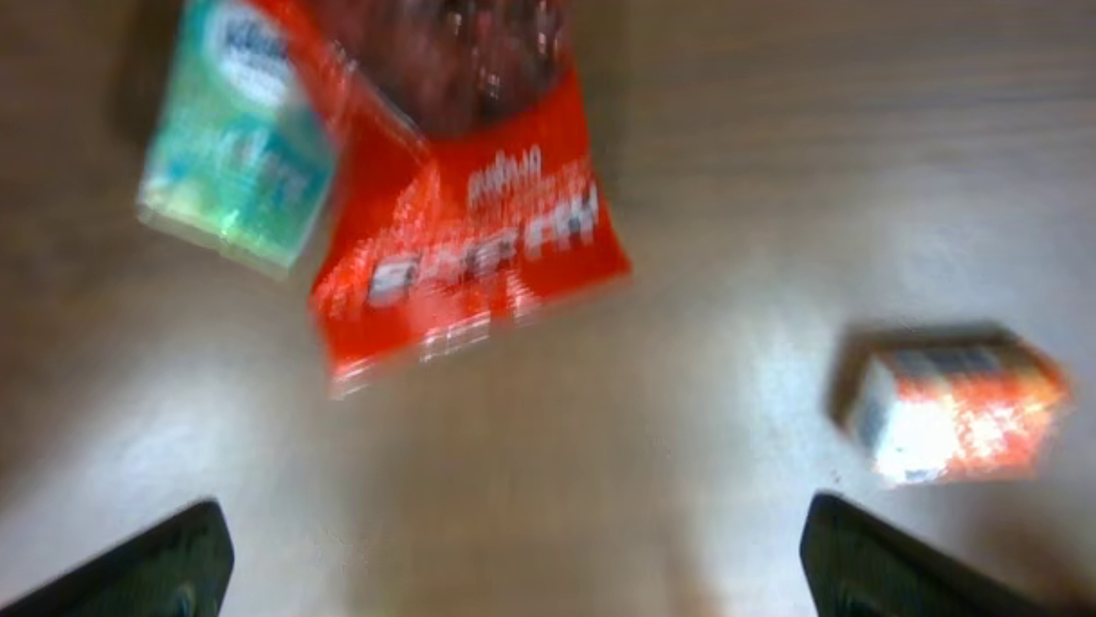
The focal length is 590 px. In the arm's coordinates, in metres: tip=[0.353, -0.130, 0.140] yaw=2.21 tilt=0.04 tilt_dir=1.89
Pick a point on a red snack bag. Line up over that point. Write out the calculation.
Red snack bag: at (476, 233)
Going straight down, the gripper lands at: (504, 276)
Error right in the image ≈ -0.009 m
Error up in the image ≈ 0.015 m
Image right, in the arm's axes = (cos(yaw), sin(yaw)) = (cos(2.21), sin(2.21)) = (-0.597, 0.803)
Image up, in the arm's axes = (-sin(yaw), cos(yaw)) = (-0.803, -0.597)
Move = error right * image right + error up * image up = -0.009 * (-0.597, 0.803) + 0.015 * (-0.803, -0.597) = (-0.007, -0.016) m
Target = tip + move = (0.353, -0.130) + (-0.007, -0.016) = (0.346, -0.146) m
Distance to move = sqrt((-0.007)^2 + (-0.016)^2) = 0.017 m
Lined up before the move (within 0.02 m)? 0.017 < 0.02, so yes
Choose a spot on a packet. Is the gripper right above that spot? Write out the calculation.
Packet: at (240, 157)
Going straight down, the gripper lands at: (504, 276)
Error right in the image ≈ -0.081 m
Error up in the image ≈ 0.037 m
Image right, in the arm's axes = (cos(yaw), sin(yaw)) = (cos(2.21), sin(2.21)) = (-0.597, 0.803)
Image up, in the arm's axes = (-sin(yaw), cos(yaw)) = (-0.803, -0.597)
Move = error right * image right + error up * image up = -0.081 * (-0.597, 0.803) + 0.037 * (-0.803, -0.597) = (0.019, -0.087) m
Target = tip + move = (0.353, -0.130) + (0.019, -0.087) = (0.372, -0.217) m
Distance to move = sqrt(0.019^2 + (-0.087)^2) = 0.089 m
Lined up (within 0.02 m)? 0.089 >= 0.02, so no
